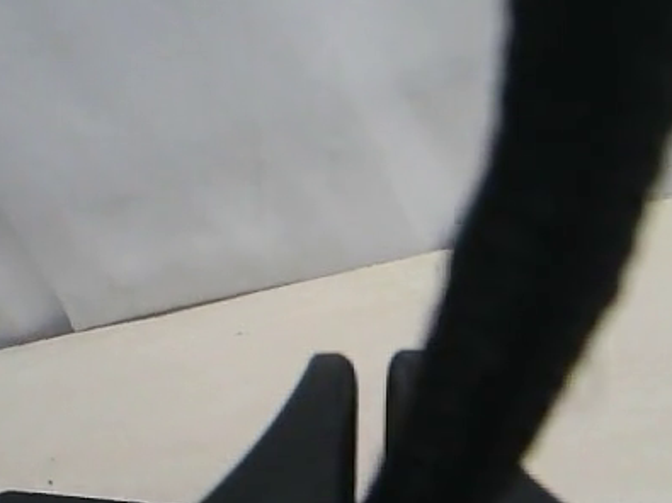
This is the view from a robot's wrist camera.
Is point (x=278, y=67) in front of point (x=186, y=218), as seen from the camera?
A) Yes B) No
A) Yes
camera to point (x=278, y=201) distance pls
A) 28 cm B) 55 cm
B) 55 cm
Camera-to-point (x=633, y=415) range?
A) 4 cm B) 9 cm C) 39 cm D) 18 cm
C) 39 cm
